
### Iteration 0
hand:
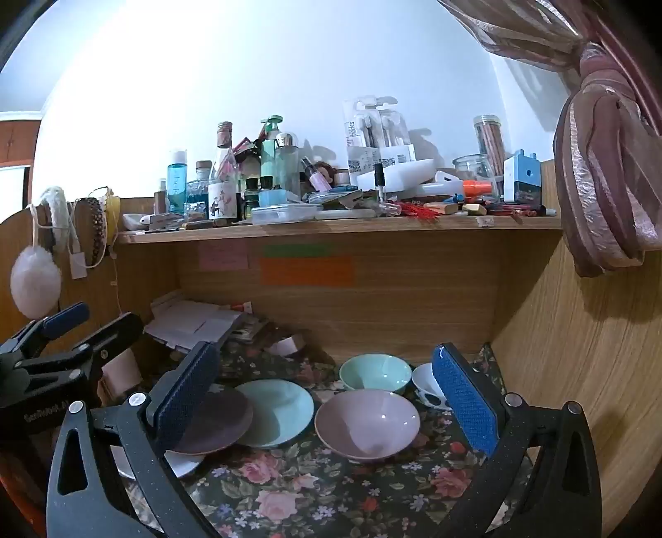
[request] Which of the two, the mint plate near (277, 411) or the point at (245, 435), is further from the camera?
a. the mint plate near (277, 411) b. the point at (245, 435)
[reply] a

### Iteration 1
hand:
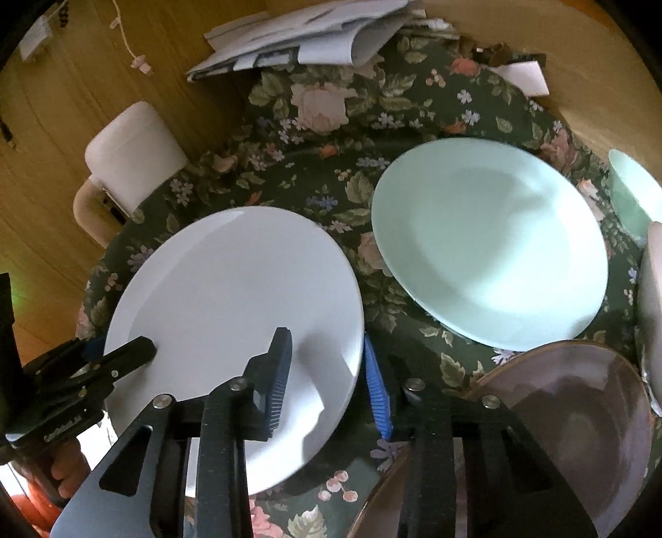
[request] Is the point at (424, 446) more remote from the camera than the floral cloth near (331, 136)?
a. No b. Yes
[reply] a
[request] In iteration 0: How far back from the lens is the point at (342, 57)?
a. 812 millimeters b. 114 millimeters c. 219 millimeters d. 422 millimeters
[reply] d
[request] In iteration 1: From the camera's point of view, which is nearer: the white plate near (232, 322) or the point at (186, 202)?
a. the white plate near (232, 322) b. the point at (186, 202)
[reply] a
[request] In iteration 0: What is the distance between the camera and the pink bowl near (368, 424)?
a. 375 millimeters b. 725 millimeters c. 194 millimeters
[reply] a
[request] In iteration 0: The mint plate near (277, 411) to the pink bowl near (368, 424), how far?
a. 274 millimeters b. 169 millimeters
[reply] b
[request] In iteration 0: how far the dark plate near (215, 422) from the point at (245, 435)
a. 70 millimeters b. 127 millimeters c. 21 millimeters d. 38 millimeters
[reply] a
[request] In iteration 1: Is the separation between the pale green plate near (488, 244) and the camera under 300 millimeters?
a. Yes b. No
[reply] a
